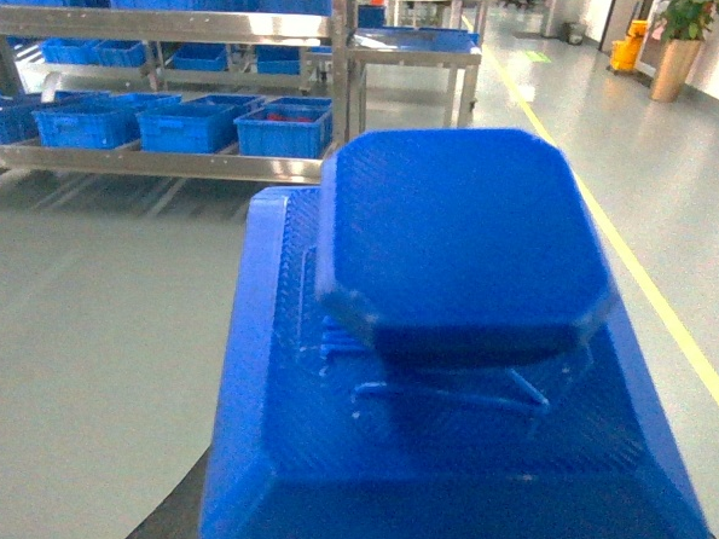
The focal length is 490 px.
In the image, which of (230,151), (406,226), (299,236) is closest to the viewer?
(406,226)

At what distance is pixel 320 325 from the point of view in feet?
0.23

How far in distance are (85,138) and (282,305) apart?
238.4 cm

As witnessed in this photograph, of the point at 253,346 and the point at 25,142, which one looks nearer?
the point at 253,346

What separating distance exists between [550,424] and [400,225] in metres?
0.03

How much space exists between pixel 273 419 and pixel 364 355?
0.01 meters

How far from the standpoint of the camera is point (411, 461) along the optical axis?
0.06m

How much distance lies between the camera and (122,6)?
1.85 metres

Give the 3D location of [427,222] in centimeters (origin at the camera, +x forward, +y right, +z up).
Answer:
(6.1, 0.8, 0.6)

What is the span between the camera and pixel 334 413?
2.49 inches

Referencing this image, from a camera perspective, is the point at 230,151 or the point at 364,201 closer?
the point at 364,201

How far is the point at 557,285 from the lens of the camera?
54 mm

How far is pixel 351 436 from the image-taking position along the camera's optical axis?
0.200 ft

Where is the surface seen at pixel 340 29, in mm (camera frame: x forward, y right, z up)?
(1889, -74, 919)

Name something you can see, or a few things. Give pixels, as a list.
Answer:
- bottom shelf (146, 162)

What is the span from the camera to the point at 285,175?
2.09 meters

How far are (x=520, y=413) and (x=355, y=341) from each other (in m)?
0.02

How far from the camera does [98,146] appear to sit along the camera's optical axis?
210.0 cm
